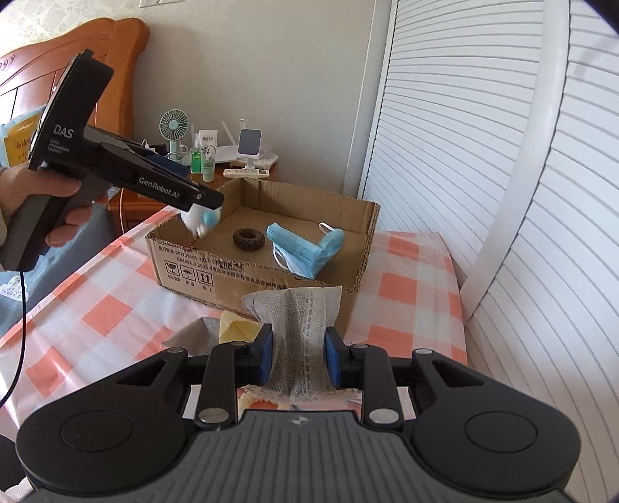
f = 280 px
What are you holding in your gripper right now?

There is a crumpled, see-through whitish item between my gripper's fingers.

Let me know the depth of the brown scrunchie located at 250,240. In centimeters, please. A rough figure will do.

approximately 40 centimetres

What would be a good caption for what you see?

Robot gripper near an open cardboard box

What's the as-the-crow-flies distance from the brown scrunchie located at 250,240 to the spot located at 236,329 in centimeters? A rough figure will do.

approximately 19 centimetres

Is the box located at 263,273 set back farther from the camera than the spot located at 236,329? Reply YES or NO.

YES

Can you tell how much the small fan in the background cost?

No, I can't tell its price from a photo.

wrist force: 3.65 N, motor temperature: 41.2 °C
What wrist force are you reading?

3.65 N

